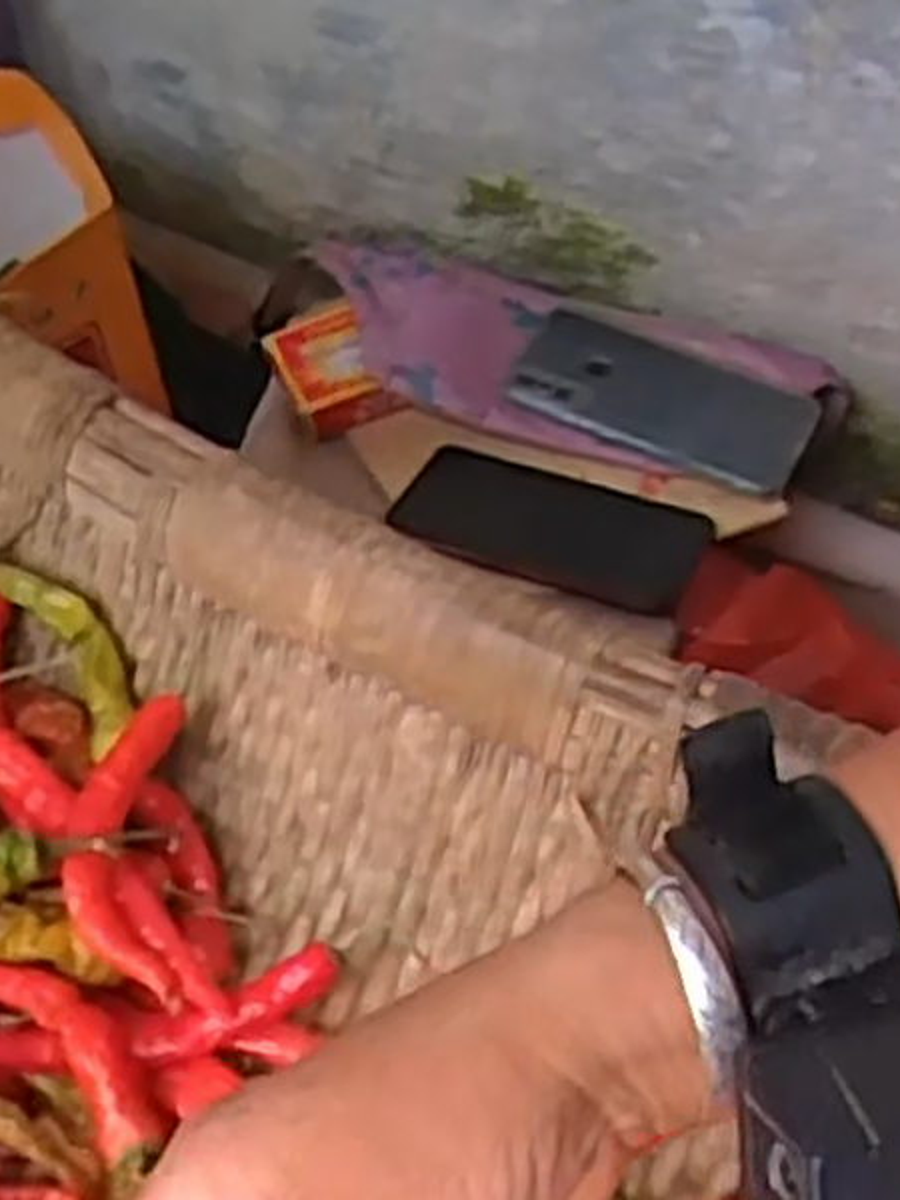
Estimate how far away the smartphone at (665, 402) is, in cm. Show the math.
Edge pixels: (522, 350), (803, 456)
True span across the view ≈ 16.8 cm
Span in the image = sqrt((803 - 522)^2 + (456 - 350)^2) = 300 px
Focal length ≈ 1540 px
Distance from the camera = focal length * true span / span in the image = 1540 * 16.8 / 300 = 86.2 cm
